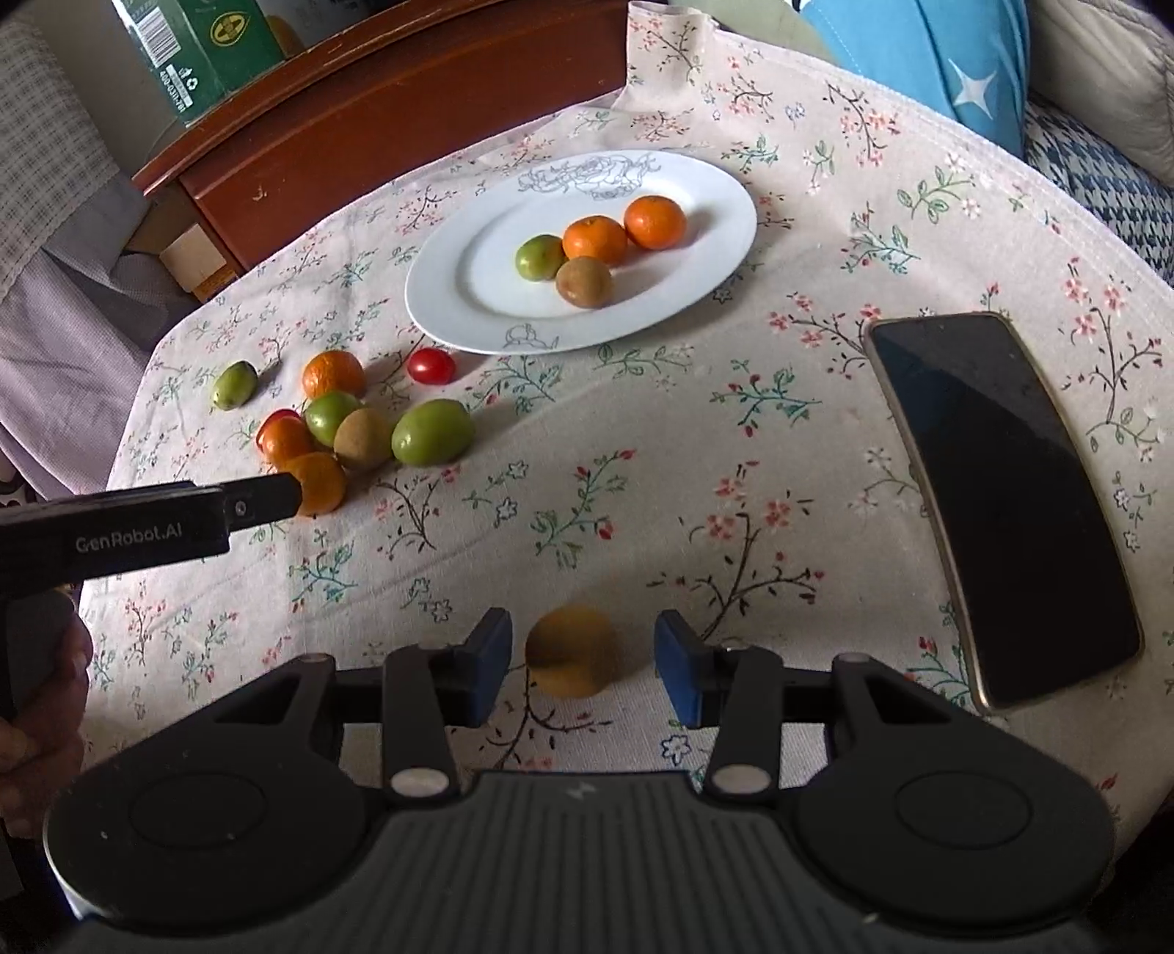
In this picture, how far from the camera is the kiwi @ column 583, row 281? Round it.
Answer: 24 centimeters
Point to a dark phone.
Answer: column 1005, row 499
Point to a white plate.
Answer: column 470, row 293
